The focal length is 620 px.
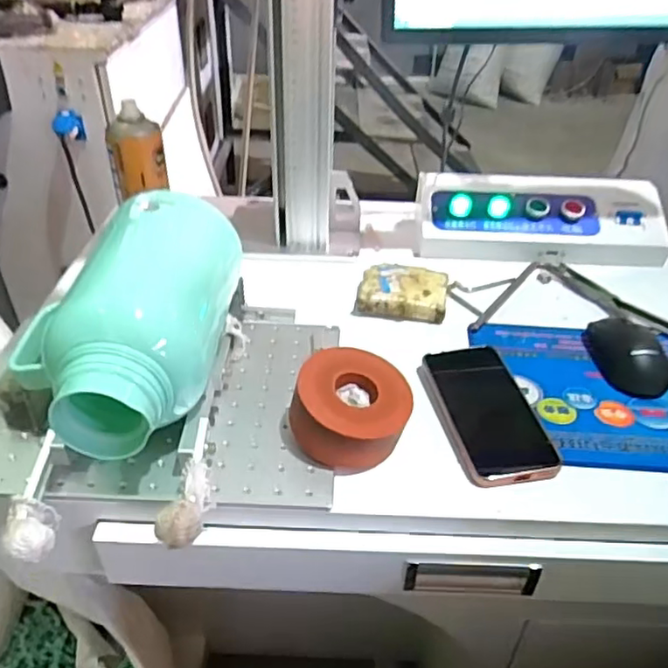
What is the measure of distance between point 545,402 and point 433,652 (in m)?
0.444

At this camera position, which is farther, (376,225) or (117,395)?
(376,225)

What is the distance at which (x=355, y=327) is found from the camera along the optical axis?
2.223 feet

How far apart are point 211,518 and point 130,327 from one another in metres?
0.160

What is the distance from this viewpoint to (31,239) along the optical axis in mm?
1391

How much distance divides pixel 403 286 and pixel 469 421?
0.200 metres

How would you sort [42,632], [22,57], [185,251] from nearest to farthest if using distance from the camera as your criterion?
[185,251] → [42,632] → [22,57]

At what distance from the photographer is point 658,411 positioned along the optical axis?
1.869ft

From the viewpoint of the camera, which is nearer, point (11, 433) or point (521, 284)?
point (11, 433)

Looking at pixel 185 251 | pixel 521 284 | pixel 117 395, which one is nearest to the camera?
pixel 117 395

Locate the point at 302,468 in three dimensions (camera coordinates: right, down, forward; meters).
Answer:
(-0.027, 0.112, 0.506)

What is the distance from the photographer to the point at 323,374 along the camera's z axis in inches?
20.07

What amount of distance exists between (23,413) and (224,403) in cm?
17.0

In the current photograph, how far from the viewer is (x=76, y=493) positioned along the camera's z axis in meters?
0.476

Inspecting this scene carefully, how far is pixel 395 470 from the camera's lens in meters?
0.520

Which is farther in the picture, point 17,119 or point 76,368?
point 17,119

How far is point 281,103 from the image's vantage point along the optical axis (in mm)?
706

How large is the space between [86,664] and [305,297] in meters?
0.589

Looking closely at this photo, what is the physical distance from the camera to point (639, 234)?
0.794 m

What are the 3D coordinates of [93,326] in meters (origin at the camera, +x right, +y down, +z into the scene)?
(-0.181, -0.005, 0.462)

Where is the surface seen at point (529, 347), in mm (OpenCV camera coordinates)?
(204, 15, 646)

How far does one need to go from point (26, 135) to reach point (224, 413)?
3.305ft

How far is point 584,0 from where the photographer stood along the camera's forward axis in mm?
1164
